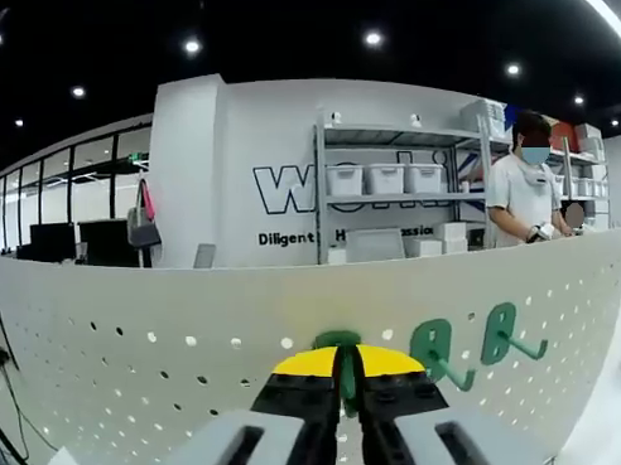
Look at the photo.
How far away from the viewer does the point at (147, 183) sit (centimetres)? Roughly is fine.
221 centimetres

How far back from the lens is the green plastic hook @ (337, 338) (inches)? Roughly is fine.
5 inches

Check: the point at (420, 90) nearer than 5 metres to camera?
Yep

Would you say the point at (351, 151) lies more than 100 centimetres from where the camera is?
Yep

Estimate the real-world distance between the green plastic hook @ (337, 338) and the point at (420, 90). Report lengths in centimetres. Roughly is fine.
317 centimetres

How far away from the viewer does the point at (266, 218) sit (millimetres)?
2538 millimetres

